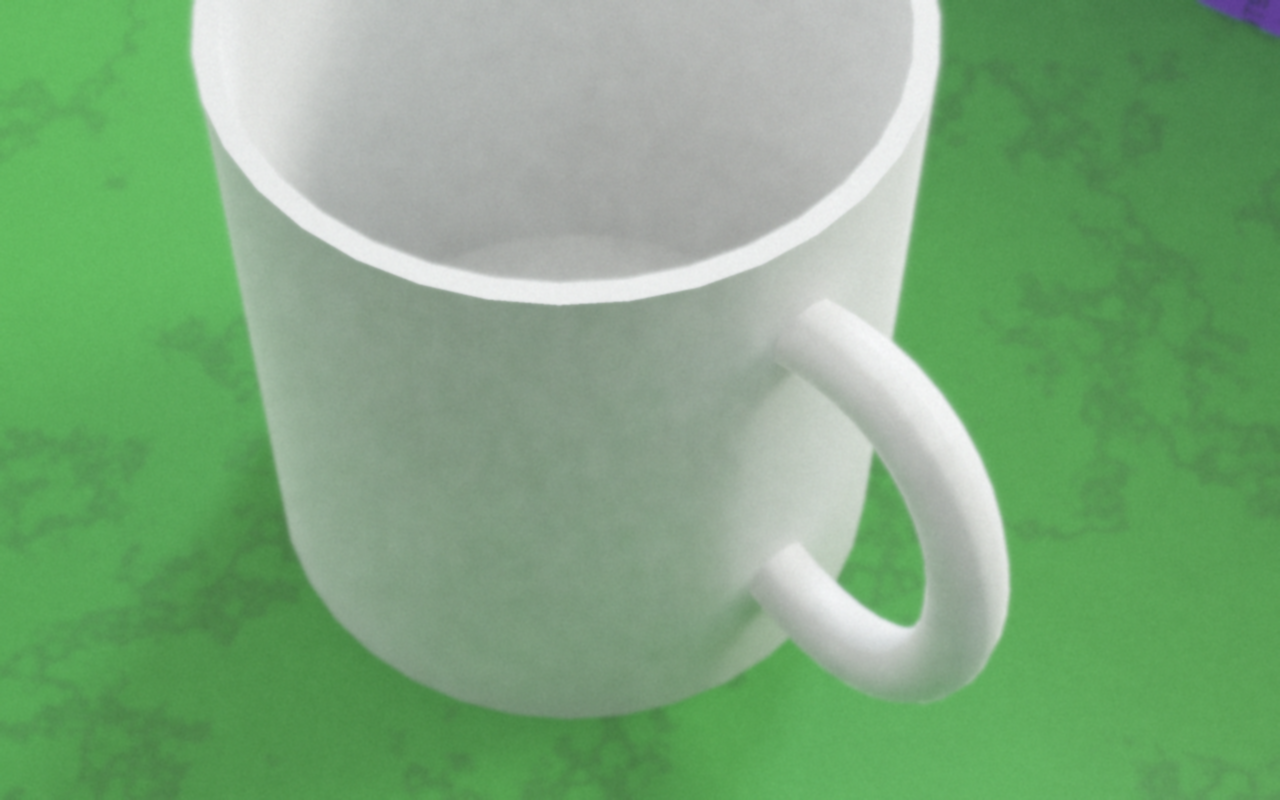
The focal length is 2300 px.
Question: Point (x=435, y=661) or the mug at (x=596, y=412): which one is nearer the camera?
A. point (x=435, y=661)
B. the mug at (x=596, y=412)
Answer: B.

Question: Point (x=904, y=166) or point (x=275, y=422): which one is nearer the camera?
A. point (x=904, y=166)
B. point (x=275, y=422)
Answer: A.

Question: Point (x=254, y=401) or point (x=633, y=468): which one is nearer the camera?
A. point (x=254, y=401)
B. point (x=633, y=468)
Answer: B.

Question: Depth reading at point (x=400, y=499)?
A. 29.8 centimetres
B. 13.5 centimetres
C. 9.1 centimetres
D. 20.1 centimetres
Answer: A.

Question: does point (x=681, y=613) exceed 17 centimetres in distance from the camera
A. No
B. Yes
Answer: B.

